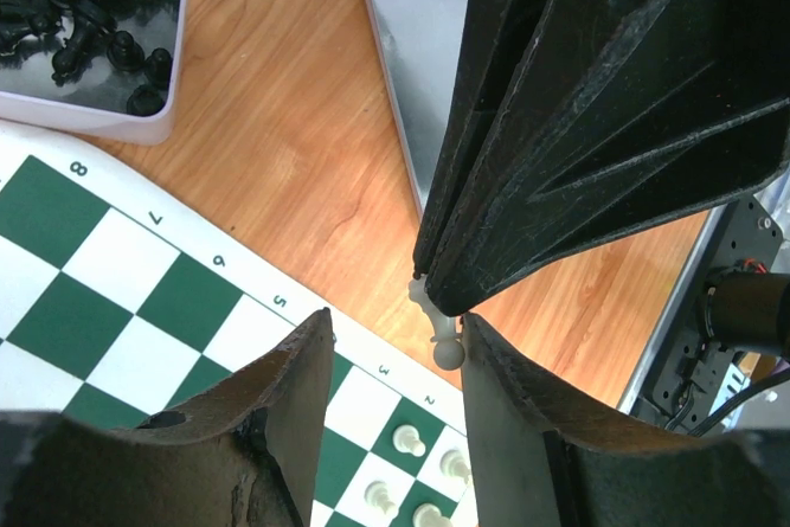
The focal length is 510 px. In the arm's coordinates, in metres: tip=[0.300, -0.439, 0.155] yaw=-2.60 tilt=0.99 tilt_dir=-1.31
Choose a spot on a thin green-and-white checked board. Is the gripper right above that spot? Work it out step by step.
Thin green-and-white checked board: pixel (83, 304)
Where the gripper would land: (396, 323)
Offset right in the picture ~ -0.100 m
Offset up in the picture ~ -0.001 m
Picture right, in the arm's axes = (cos(yaw), sin(yaw)) = (cos(-2.60), sin(-2.60)) = (-0.857, -0.516)
Picture up, in the arm's axes = (-sin(yaw), cos(yaw)) = (0.516, -0.857)
Move = offset right * picture right + offset up * picture up = -0.100 * (-0.857, -0.516) + (-0.001) * (0.516, -0.857) = (0.085, 0.052) m
Goal = tip + move = (0.300, -0.439) + (0.085, 0.052) = (0.385, -0.387) m
Distance to move = sqrt(0.085**2 + 0.052**2) = 0.100 m
Lined up (within 0.02 m)? 0.100 >= 0.02, so no
